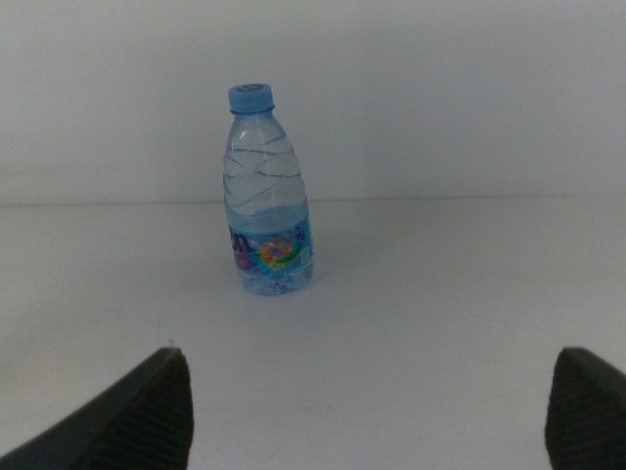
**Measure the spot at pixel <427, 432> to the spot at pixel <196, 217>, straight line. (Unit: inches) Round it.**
Roughly 15 inches in a straight line.

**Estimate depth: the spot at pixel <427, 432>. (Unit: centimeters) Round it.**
Looks like 34 centimeters.

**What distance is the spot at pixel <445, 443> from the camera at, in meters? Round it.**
Roughly 0.33 meters.

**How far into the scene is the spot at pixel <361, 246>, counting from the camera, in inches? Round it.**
I'd say 22 inches.

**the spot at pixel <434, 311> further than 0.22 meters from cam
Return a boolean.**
true

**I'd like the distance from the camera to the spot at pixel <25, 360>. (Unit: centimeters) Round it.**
The camera is 43 centimeters from the spot at pixel <25, 360>.

